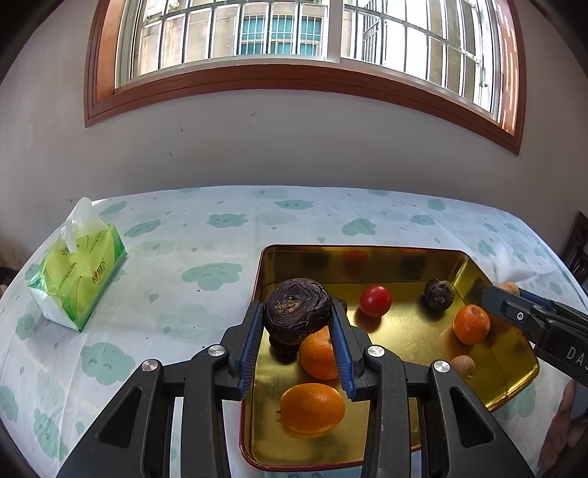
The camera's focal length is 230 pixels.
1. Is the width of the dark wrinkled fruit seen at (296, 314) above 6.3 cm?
Nope
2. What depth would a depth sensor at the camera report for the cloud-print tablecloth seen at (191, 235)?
29.7 cm
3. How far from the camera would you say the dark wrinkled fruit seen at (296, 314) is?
10.6 cm
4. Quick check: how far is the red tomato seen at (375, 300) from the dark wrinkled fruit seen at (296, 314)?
10.8 cm
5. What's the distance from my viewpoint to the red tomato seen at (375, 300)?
18.8 cm
